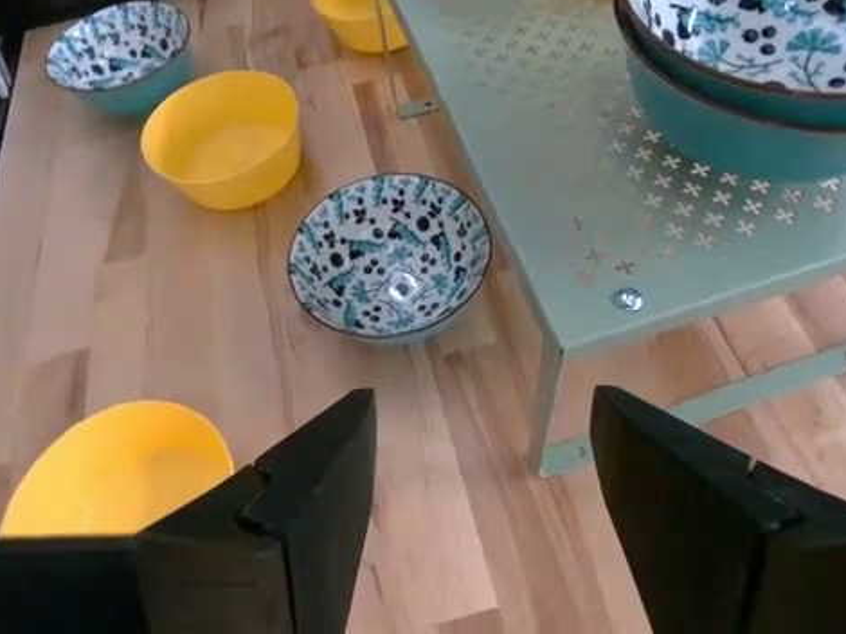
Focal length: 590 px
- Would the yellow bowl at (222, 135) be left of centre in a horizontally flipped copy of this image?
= no
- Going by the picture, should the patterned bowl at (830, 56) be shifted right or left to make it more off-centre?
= right
